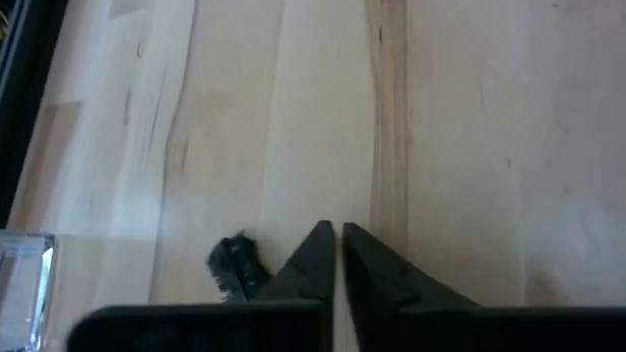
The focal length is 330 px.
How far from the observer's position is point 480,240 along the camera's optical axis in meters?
0.084

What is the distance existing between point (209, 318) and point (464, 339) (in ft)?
0.098

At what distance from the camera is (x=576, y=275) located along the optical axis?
0.074 meters

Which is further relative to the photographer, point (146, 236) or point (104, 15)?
point (104, 15)

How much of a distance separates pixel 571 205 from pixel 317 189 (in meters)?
0.067

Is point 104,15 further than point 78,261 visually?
Yes

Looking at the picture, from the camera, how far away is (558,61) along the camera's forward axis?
0.085m

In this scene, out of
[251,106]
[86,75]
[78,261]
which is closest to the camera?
[251,106]

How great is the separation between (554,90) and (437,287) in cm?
6.1

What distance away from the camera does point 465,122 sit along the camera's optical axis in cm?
9.2

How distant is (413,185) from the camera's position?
9.4cm

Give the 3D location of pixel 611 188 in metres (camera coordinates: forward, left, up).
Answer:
(0.075, -0.068, -0.003)

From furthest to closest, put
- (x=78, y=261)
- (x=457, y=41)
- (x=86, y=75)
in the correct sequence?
(x=86, y=75)
(x=78, y=261)
(x=457, y=41)

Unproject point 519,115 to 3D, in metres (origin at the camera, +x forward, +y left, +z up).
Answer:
(0.086, -0.054, 0.016)

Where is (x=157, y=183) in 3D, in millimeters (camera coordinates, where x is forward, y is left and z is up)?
(137, 65, -3)

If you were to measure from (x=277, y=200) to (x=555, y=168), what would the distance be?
7.9 cm

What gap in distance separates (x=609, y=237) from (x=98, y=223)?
0.587ft

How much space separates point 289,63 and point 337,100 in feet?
0.088

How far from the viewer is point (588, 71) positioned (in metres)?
0.081

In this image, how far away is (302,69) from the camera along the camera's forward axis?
119mm

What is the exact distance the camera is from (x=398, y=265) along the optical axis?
2.93 inches

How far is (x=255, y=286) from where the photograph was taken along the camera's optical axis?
0.104m

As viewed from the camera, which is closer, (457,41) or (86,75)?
(457,41)
